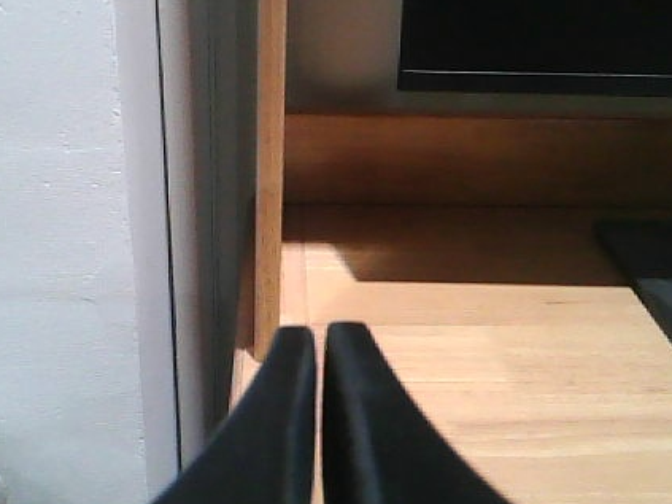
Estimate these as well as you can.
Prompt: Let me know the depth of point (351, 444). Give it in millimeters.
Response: 86 mm.

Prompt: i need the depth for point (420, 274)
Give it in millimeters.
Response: 592 mm.

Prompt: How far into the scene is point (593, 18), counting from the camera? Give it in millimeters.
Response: 451 mm.

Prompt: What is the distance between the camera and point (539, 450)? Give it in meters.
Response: 0.435 m.

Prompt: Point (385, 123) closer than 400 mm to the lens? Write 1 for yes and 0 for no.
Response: 0

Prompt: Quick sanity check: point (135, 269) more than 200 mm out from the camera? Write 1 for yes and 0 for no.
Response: 1

